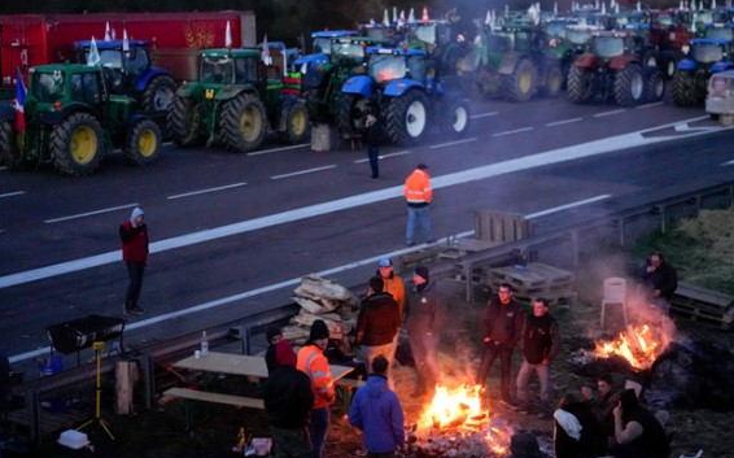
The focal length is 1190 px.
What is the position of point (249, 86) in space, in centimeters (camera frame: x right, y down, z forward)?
(-271, -330, 2763)

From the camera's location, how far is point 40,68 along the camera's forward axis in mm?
25236

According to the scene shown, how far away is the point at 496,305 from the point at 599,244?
6.78 meters

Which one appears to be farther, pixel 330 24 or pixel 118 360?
pixel 330 24

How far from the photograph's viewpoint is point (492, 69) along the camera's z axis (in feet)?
123

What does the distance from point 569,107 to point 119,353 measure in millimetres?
26135

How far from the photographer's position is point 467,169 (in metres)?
25.8

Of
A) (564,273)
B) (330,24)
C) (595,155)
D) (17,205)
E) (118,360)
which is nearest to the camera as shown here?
(118,360)

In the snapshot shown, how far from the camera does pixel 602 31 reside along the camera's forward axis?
37.8 metres

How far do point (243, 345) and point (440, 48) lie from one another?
2929 centimetres

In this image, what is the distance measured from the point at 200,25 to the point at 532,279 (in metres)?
26.5

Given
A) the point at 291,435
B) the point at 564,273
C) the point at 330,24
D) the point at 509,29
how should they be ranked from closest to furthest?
the point at 291,435 → the point at 564,273 → the point at 509,29 → the point at 330,24

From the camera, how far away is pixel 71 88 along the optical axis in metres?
25.0

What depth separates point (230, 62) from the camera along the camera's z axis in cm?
2798

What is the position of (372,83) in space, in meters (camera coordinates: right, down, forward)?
(0.14, -3.42, 28.08)

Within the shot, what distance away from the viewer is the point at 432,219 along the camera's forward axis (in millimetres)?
20886

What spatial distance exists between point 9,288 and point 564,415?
31.6ft

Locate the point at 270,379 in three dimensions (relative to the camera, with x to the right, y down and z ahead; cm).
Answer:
(-78, 121, 960)

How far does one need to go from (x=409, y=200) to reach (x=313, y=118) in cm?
1155

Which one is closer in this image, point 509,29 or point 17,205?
point 17,205

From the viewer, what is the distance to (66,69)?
24988 millimetres

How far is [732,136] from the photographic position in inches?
1179

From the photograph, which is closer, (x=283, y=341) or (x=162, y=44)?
(x=283, y=341)
